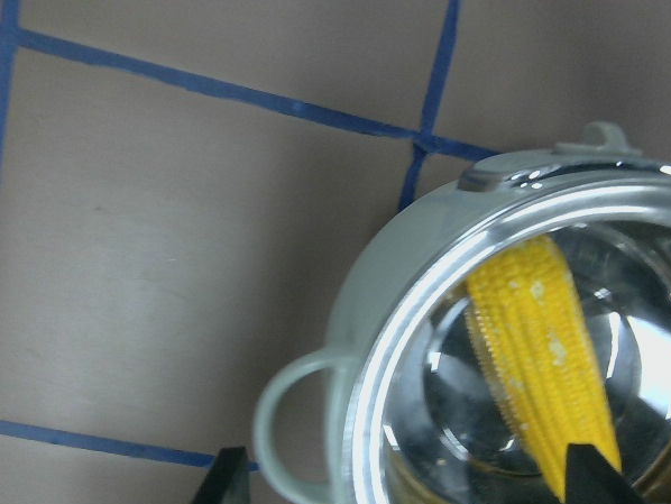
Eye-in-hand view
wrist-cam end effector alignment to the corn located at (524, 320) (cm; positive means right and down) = 7.3, -1.8
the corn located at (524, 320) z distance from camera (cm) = 27.6
